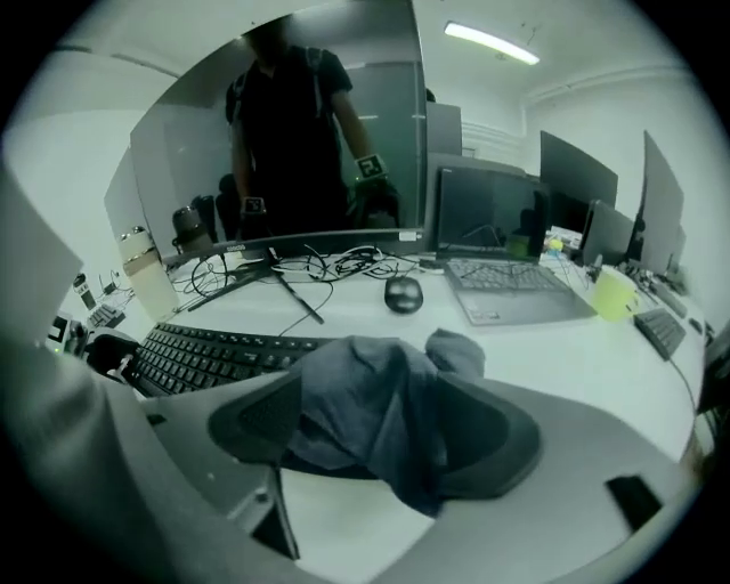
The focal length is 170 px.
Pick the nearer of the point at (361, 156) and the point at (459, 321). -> The point at (361, 156).
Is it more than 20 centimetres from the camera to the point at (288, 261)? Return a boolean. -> True
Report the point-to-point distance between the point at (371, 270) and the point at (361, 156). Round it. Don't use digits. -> Twenty-three centimetres.
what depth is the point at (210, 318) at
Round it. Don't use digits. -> Twenty-six centimetres.
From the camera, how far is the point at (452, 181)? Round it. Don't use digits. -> Thirty-one centimetres.
